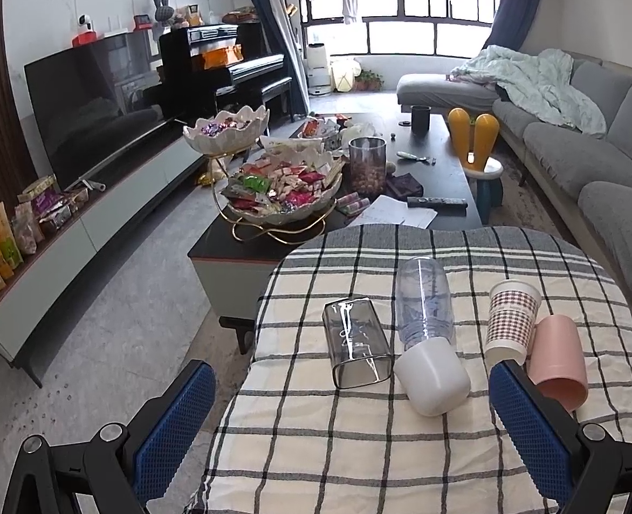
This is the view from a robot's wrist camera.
Q: Tell me the distance from the viewpoint to the jar at (367,163). A rough figure will do.
A: 83 cm
Q: Distance, the tv at (90,101) to the white cap at (433,377)? A rough figure will do.
A: 218 cm
Q: Let me know the depth of the spot at (171,177). A rough figure will do.
A: 183 cm
Q: Camera-to-white cap at (433,377) range? A rough figure will do.
A: 29 cm
Q: What's the camera depth reading for the dark coffee table at (441,171)? A rough figure will do.
A: 97 cm
Q: Where along the depth axis is the tv at (90,101), counting from the camera? A rough figure will do.
A: 149 cm
